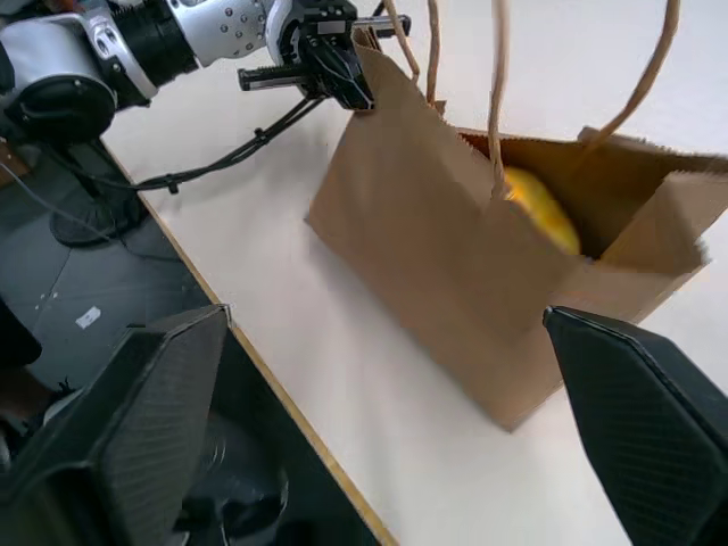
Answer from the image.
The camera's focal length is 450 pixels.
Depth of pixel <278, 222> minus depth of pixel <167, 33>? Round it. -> ~7cm
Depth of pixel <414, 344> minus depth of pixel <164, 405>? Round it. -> ~22cm
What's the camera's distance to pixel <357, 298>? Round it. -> ~32cm
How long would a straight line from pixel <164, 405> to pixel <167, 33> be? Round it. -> ~32cm
